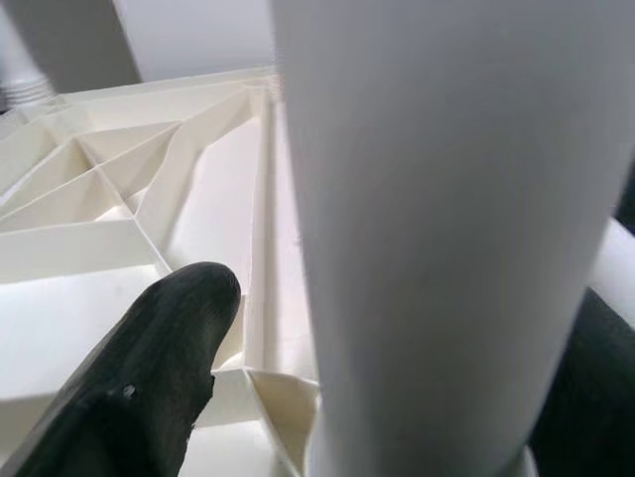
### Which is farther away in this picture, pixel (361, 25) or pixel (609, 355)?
pixel (609, 355)

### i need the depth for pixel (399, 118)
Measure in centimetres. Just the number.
4.2

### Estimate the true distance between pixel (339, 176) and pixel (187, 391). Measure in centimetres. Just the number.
4.5

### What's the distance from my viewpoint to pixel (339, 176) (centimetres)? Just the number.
4.6

